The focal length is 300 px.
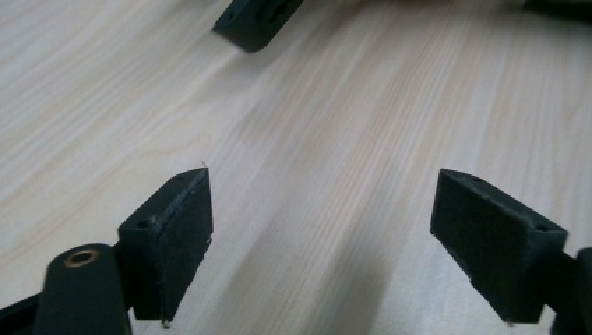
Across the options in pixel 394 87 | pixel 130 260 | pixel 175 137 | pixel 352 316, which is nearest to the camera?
pixel 130 260

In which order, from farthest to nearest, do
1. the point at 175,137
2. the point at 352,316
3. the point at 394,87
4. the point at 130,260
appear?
the point at 394,87 > the point at 175,137 > the point at 352,316 > the point at 130,260

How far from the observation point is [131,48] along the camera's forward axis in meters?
0.189

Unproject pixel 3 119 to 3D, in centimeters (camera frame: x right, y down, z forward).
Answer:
(-15.4, -2.6, 15.9)

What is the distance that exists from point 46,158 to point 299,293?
13.8cm

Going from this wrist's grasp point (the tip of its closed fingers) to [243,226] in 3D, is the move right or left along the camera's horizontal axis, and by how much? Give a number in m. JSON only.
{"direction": "left", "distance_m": 0.032}

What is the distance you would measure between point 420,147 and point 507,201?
0.280ft

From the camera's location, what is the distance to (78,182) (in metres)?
0.142

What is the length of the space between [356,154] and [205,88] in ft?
0.303

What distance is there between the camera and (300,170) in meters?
0.146

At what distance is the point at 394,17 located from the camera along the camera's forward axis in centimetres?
20.9

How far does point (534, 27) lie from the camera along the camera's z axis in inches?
8.10

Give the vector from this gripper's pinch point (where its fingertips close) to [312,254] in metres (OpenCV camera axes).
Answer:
(-0.003, 0.029, 0.013)

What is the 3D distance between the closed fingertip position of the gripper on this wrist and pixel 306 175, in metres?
0.033

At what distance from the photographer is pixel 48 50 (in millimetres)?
186

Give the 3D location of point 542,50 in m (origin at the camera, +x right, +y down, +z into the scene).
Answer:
(0.158, -0.075, 0.193)

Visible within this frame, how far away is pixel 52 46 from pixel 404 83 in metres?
0.218

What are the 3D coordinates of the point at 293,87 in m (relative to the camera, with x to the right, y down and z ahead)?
(-0.001, -0.046, 0.174)

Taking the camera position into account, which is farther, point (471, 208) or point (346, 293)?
point (346, 293)

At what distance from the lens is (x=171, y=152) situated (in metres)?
0.151

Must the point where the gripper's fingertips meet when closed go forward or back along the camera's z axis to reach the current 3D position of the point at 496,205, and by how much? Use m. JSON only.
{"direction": "back", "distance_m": 0.042}

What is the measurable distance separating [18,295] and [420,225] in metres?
0.162

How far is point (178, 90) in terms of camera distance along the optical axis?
0.563 feet

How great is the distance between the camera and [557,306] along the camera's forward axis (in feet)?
0.202

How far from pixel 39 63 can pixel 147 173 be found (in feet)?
0.367

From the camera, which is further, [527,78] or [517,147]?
[527,78]

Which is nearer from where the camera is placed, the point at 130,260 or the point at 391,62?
the point at 130,260
